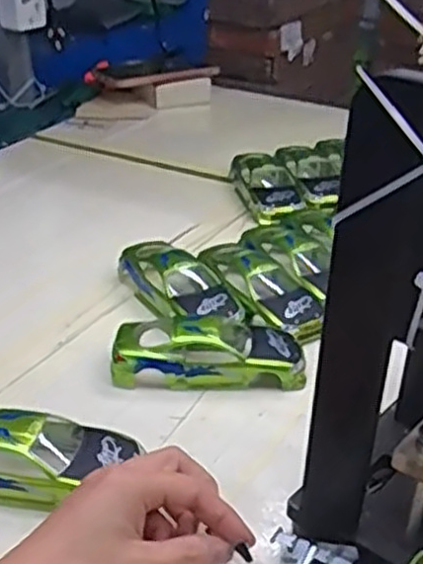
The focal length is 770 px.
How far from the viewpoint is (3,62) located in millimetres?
1001

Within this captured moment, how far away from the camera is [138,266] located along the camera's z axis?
2.054ft

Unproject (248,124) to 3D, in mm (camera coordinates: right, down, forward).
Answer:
(52, -217, 1120)

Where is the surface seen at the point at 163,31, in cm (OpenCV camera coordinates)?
(-7.8, -40.2, 132.0)

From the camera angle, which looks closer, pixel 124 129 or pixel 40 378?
pixel 40 378

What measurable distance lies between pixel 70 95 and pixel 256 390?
26.95 inches

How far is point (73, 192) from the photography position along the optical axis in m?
0.842

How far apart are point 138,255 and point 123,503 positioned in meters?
0.317

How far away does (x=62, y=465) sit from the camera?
0.415m

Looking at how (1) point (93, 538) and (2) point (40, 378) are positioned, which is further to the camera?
(2) point (40, 378)

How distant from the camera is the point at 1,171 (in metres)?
0.843

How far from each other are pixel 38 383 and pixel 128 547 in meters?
0.203

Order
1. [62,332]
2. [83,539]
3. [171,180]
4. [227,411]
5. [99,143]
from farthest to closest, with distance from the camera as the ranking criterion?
[99,143]
[171,180]
[62,332]
[227,411]
[83,539]

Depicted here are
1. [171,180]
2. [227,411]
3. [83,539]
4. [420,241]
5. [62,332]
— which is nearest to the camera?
[420,241]

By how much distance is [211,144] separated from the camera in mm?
1085

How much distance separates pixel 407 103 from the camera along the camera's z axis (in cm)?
27.2

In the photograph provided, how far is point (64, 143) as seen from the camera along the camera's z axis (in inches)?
37.56

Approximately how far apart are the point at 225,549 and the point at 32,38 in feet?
2.685

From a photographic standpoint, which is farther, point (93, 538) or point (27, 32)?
point (27, 32)

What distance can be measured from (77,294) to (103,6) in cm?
74.6

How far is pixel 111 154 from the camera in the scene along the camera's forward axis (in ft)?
3.119

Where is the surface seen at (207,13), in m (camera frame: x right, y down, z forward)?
(-0.008, -0.460, 1.414)

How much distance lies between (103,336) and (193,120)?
1.874 feet
